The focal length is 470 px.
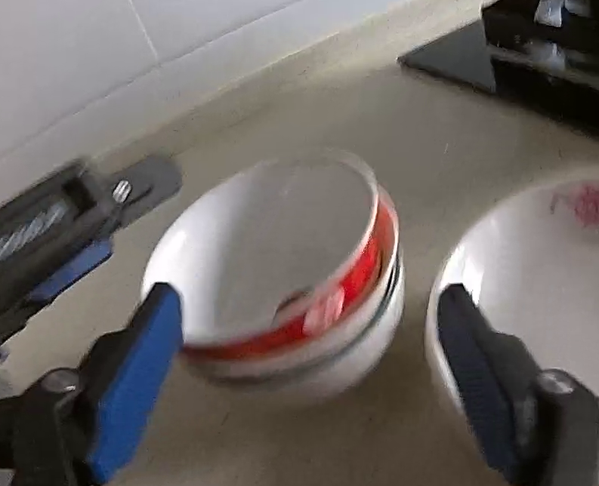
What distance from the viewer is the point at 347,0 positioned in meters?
0.489

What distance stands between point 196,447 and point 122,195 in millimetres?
139

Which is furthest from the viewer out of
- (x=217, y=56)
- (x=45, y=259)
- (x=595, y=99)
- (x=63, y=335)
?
(x=217, y=56)

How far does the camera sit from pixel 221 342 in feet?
0.511

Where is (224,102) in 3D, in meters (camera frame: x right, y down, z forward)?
(-0.083, -0.154, 0.491)

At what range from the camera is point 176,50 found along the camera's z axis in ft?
1.487

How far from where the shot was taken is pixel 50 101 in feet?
1.404

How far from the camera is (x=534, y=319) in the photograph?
193 millimetres

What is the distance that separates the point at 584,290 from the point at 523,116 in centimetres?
17.7

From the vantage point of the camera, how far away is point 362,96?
1.443 ft

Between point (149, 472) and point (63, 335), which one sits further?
point (63, 335)

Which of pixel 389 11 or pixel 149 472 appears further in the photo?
pixel 389 11

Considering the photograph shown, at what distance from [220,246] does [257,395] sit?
3.19 inches

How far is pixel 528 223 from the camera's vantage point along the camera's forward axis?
0.203 metres

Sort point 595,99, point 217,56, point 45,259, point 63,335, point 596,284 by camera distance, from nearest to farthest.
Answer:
1. point 45,259
2. point 596,284
3. point 595,99
4. point 63,335
5. point 217,56

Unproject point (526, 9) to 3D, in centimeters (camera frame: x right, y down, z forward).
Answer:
(21.0, -20.7, 34.9)

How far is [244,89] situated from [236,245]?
0.319m

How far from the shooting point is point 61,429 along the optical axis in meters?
0.069

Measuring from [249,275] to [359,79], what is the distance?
0.326 metres

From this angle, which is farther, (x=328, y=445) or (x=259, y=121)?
(x=259, y=121)

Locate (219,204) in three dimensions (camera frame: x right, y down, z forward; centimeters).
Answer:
(-3.9, -1.8, 22.2)

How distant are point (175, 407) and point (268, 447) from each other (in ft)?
0.212

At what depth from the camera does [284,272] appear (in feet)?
0.726
